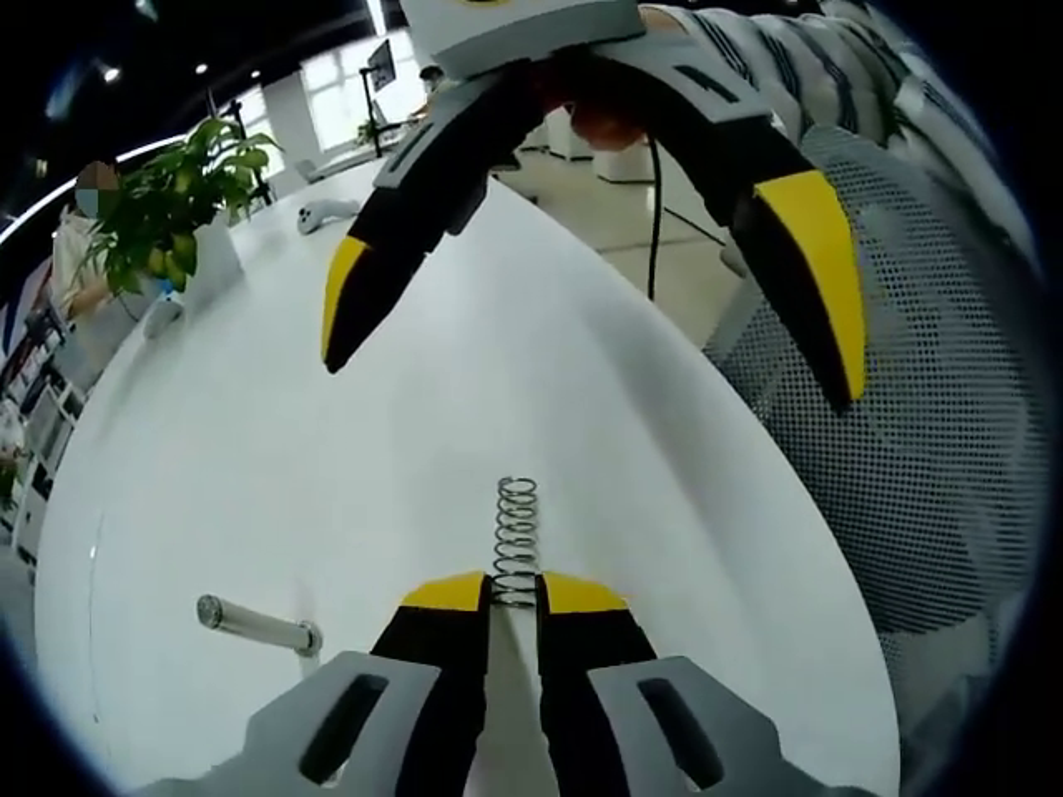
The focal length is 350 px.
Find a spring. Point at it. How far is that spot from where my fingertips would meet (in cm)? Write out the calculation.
Where the fingertips would meet: pixel (531, 576), depth ≈ 11.6 cm
Spring: pixel (519, 502), depth ≈ 14.2 cm
Forward = object depth - fingertip depth = 14.2 - 11.6 = 2.6 cm
Right of the fingertips ≈ -0.4 cm
Down from the fingertips ≈ -2.1 cm
Total distance = √(forward² + right² + down²) = √(2.6² + (-0.4)² + (-2.1)²) = 3.4 cm
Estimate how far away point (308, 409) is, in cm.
19.4
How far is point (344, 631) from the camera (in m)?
0.11
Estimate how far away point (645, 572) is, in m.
0.12
